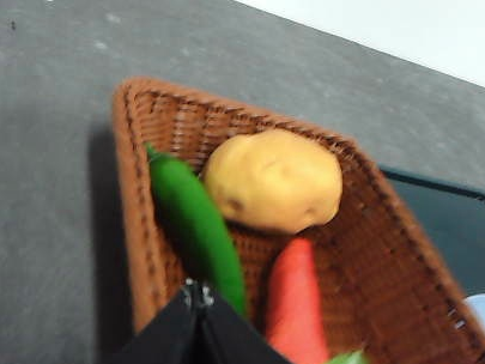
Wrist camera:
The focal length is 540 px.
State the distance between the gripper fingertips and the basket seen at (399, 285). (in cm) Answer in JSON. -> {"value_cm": 23.2}
